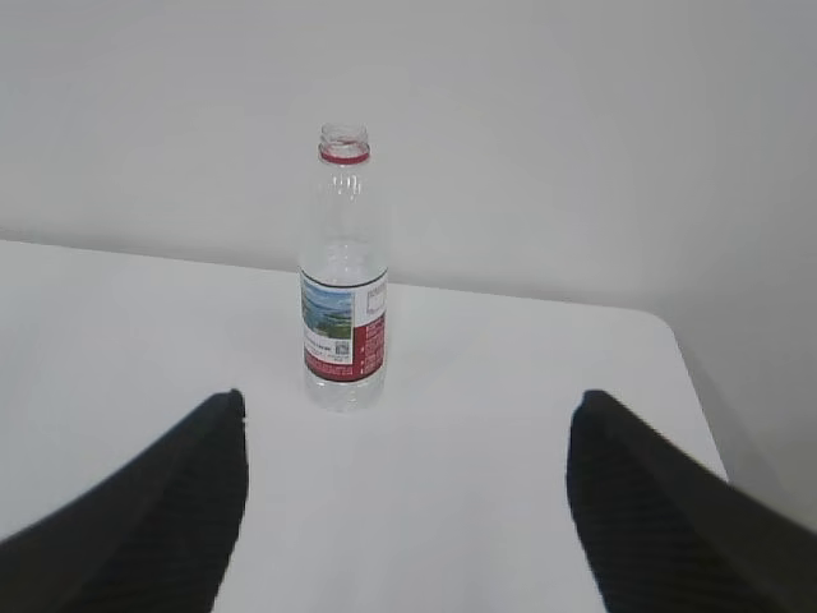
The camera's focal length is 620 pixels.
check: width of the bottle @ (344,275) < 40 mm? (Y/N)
N
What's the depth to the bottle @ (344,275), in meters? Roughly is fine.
Looks like 0.42 m.
